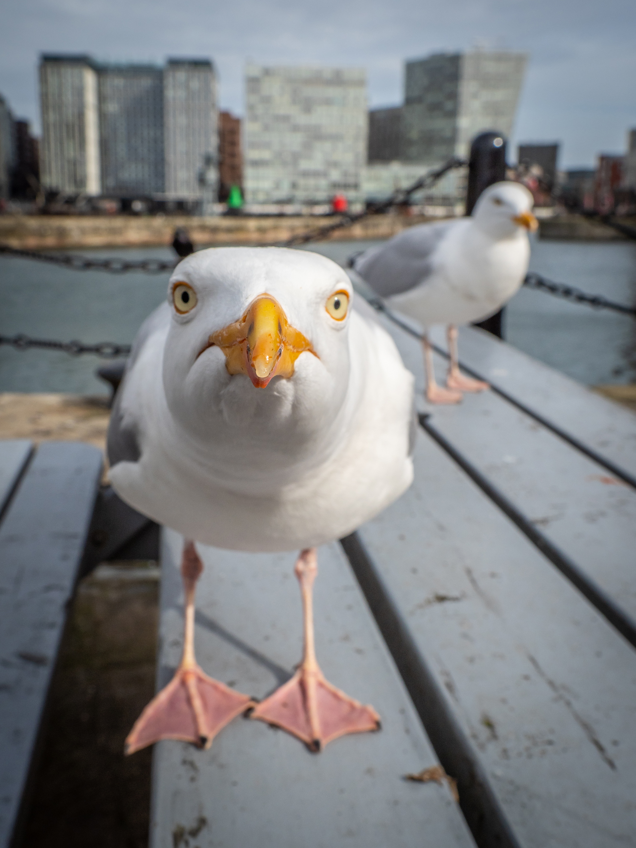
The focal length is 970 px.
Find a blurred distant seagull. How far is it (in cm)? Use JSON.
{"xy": [455, 272], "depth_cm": 162.1}
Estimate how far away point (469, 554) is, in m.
0.99
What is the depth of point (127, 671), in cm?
135.3
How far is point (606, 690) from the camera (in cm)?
82.7
